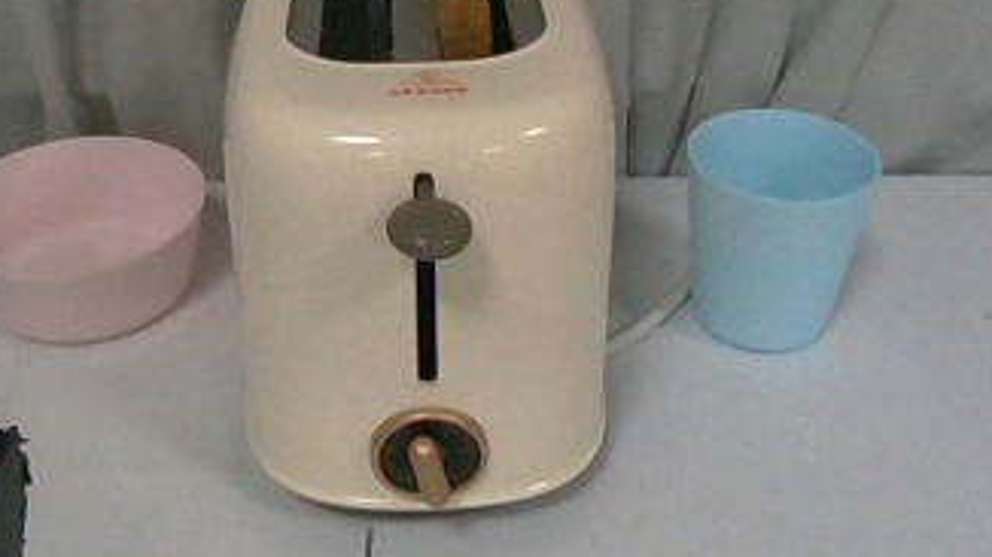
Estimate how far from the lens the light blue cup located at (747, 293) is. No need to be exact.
49 cm
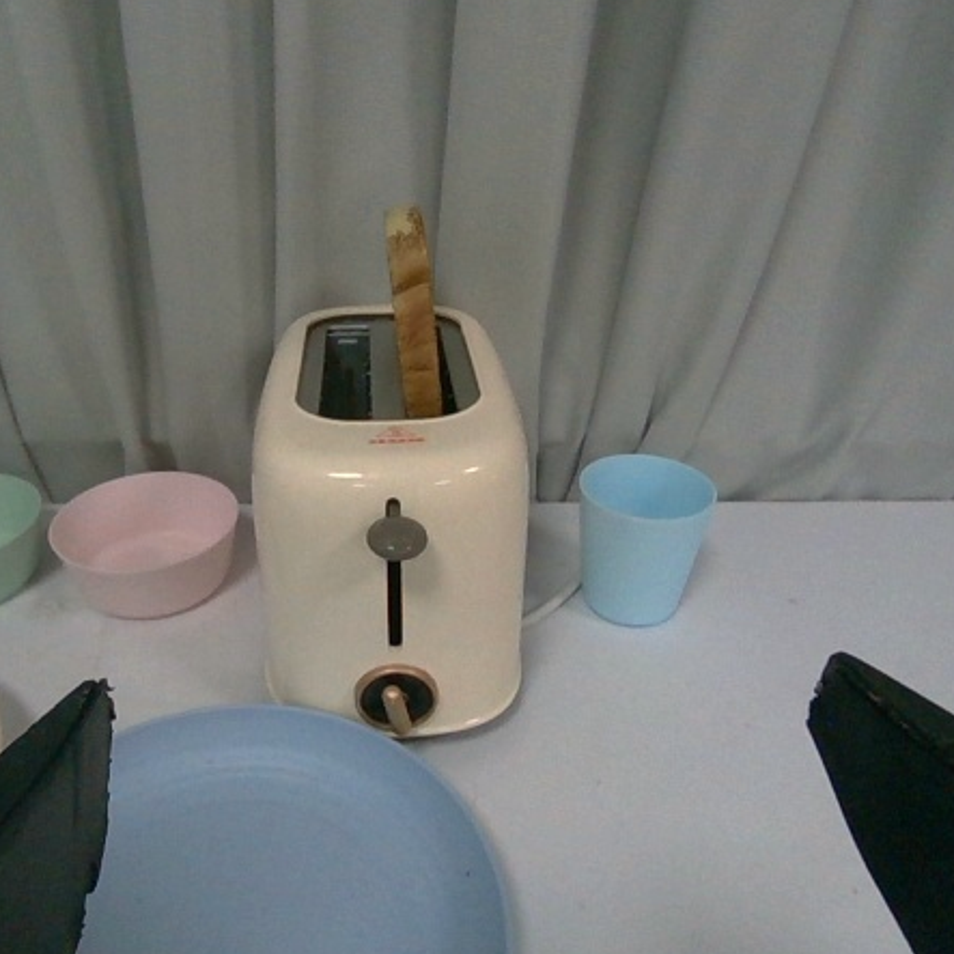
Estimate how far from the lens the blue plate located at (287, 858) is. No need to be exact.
37 cm
